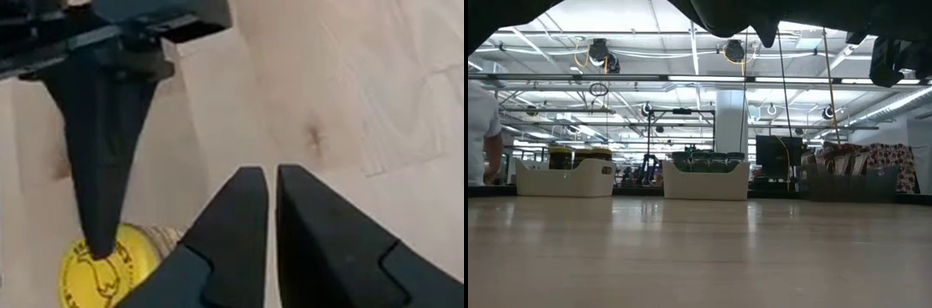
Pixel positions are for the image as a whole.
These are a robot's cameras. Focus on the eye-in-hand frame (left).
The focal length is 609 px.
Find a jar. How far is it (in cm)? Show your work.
Position in the image: (98, 275)
Opposite edges: (60, 304), (147, 228)
Size in the image = √((147 − 60)² + (304 − 228)²) = 116 px
Actual size ≈ 5.2 cm
Depth = focal length × actual size ÷ size in the image = 609 × 5.2 ÷ 116 = 27.3 cm
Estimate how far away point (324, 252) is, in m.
0.07
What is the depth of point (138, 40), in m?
0.22
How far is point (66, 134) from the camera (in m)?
0.22
